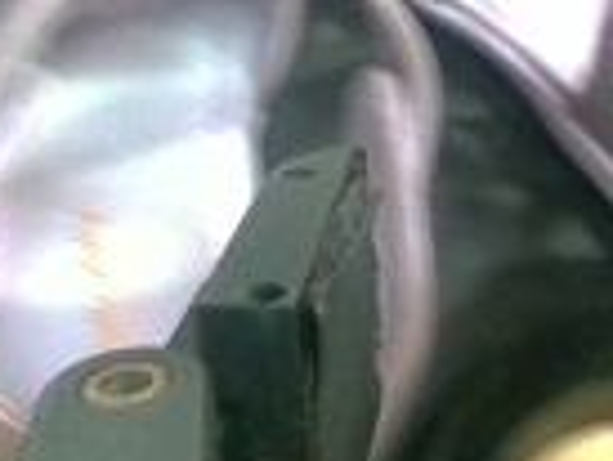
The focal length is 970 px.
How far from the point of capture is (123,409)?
7.3 centimetres

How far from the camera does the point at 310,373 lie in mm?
81

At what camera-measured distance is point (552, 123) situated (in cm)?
21.1

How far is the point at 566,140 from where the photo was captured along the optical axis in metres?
0.21

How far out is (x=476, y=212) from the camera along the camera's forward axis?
200 millimetres

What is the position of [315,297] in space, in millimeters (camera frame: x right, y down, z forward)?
(1, 6, 82)

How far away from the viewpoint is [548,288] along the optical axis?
19.1 cm

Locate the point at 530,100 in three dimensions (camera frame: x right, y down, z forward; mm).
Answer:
(52, -30, 221)

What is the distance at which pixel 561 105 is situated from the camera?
0.21 m

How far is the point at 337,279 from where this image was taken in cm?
8.7

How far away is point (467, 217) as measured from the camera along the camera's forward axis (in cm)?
19.9
